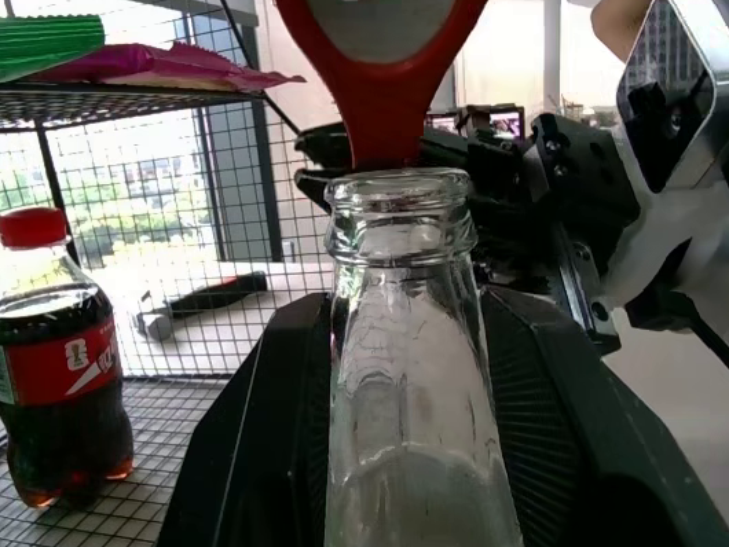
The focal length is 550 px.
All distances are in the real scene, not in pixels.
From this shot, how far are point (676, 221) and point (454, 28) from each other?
13.5cm

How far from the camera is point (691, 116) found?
0.469 feet

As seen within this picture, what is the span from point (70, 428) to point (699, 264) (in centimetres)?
29.0

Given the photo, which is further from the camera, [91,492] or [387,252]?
[91,492]

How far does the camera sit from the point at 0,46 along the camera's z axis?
0.458ft

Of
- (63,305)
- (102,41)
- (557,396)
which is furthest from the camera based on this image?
(63,305)

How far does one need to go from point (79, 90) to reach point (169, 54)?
0.038 m

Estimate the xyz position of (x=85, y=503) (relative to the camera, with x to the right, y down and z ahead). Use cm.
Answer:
(-15.0, 12.4, 28.9)

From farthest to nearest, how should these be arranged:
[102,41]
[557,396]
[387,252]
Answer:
1. [102,41]
2. [387,252]
3. [557,396]

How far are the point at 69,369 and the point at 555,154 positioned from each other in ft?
0.781

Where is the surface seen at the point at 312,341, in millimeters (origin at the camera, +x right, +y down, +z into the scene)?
(-8, 11, 87)

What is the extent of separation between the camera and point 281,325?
93mm

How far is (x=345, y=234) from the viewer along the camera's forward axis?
0.319 feet

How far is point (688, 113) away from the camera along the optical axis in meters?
0.144

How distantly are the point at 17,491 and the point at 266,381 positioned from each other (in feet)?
0.936

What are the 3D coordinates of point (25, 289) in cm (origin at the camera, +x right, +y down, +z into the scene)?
(-16.5, 0.8, 26.0)

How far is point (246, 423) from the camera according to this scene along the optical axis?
65 millimetres

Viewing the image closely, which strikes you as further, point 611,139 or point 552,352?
point 611,139

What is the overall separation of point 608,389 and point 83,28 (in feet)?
0.558

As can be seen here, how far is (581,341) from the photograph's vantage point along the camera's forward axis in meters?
0.079

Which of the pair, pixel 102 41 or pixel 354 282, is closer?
pixel 354 282

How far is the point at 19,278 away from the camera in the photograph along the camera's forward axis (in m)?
0.259

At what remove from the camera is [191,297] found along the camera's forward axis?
0.552 m
